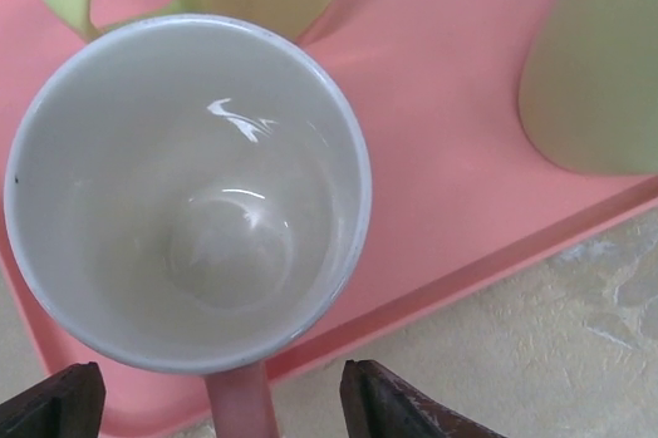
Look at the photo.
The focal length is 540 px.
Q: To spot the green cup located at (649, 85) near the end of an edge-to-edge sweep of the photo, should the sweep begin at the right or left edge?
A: left
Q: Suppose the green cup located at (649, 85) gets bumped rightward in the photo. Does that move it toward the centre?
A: no
